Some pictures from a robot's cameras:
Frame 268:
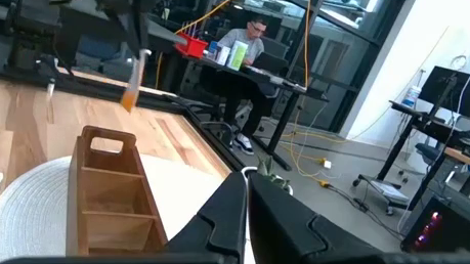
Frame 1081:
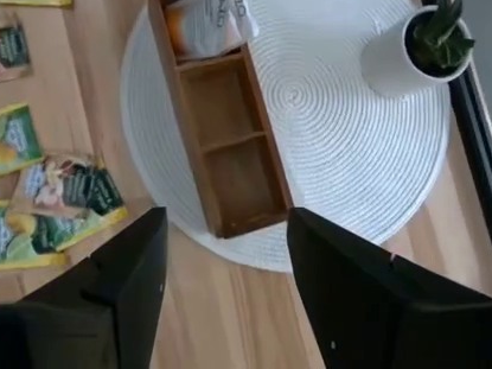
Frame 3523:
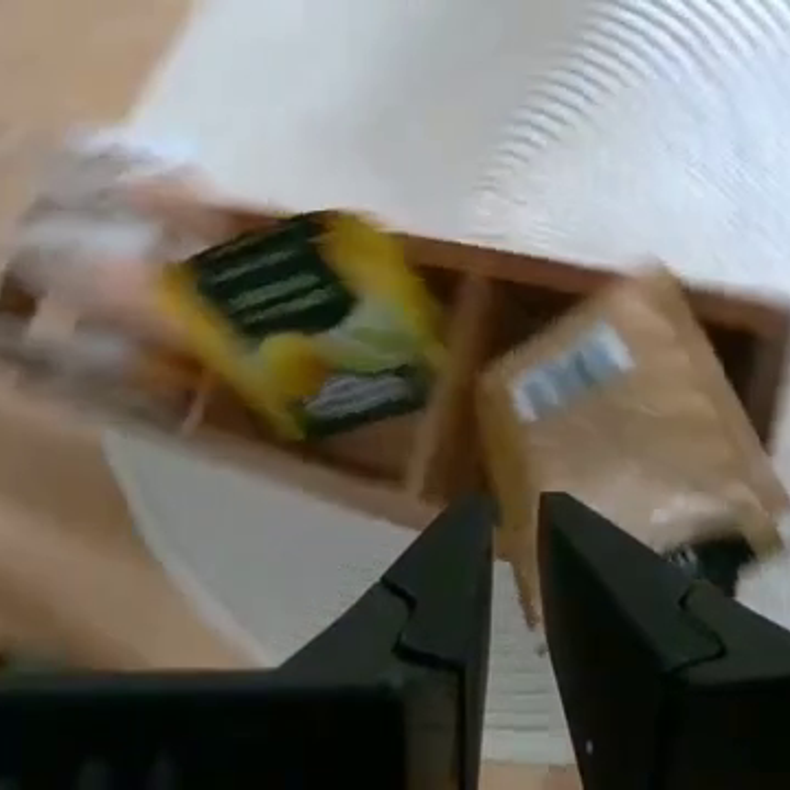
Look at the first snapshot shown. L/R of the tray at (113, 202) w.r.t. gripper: Left
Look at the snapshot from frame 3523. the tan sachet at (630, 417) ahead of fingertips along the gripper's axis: 5.1cm
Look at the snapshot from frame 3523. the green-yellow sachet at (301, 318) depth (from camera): 19.9cm
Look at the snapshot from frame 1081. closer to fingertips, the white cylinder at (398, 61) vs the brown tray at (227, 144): The brown tray
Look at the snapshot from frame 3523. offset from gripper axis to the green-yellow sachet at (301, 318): 5.3cm left, 0.6cm up
